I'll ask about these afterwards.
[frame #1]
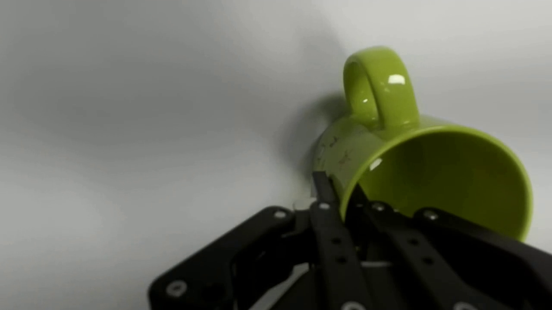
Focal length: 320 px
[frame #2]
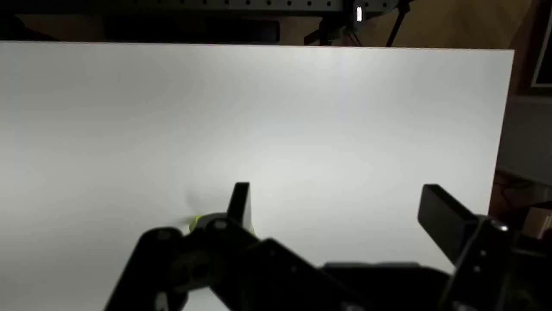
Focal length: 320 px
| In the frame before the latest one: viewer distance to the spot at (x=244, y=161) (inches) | 9.0 |
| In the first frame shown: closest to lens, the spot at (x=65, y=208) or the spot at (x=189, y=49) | spot at (x=189, y=49) |
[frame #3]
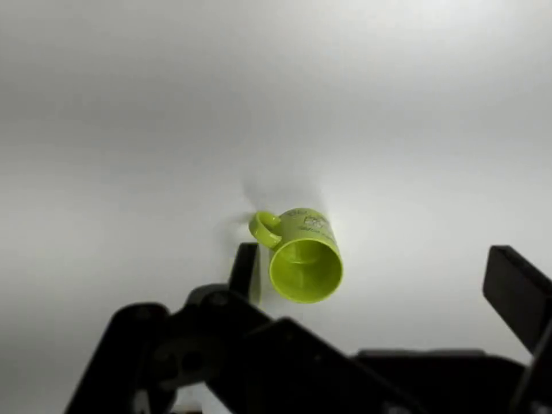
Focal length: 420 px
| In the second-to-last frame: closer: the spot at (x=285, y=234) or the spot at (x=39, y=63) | spot at (x=39, y=63) |
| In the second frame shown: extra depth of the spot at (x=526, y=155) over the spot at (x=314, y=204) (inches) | 35.2 |
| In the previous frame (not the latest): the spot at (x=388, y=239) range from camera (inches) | 24.9 |
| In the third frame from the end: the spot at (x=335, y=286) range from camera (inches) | 3.0 |
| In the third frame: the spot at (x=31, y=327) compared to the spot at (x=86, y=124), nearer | spot at (x=86, y=124) |
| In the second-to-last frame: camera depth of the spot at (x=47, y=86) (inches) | 17.7 |
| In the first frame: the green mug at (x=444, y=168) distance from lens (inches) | 7.3 |
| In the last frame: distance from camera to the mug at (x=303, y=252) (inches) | 21.9 |
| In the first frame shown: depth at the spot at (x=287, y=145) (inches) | 8.9 |
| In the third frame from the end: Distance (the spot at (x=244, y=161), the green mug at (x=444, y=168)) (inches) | 5.1 |
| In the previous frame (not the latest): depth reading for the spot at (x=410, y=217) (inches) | 24.8 |
